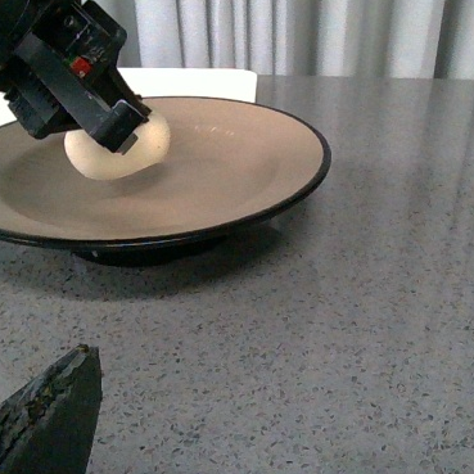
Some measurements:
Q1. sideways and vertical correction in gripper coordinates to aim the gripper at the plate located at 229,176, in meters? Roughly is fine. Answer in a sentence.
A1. The in-plane displacement from the gripper axis to the plate located at 229,176 amounts to 0.03 m to the left and 0.06 m down.

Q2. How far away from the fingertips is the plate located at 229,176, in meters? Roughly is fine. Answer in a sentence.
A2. Distance from the claw tips to the plate located at 229,176 is estimated at 0.25 m.

